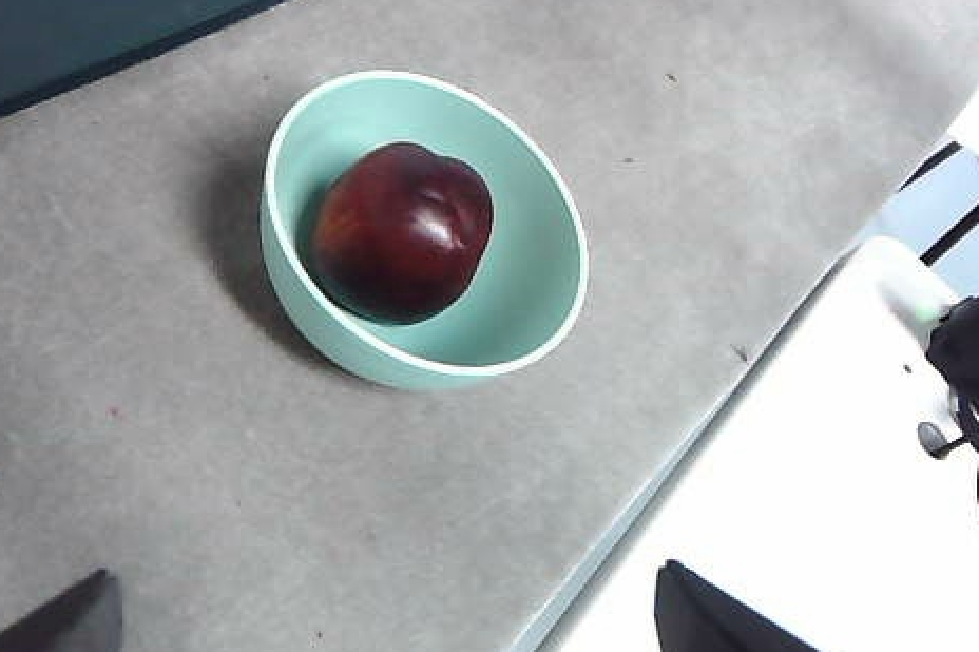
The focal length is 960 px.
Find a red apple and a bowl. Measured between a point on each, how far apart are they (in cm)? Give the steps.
Red apple: pixel (406, 218), depth ~ 31.5 cm
Bowl: pixel (517, 309), depth ~ 35.4 cm
Gap in the image plane ~ 5.0 cm
Depth gap = 35.4 - 31.5 = 3.9 cm
Total distance = sqrt(gap in the image plane**2 + depth gap**2) = sqrt(5.0**2 + 3.9**2) = 6.3 cm
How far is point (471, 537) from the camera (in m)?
0.344
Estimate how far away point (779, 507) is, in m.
0.407
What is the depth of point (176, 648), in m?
0.288
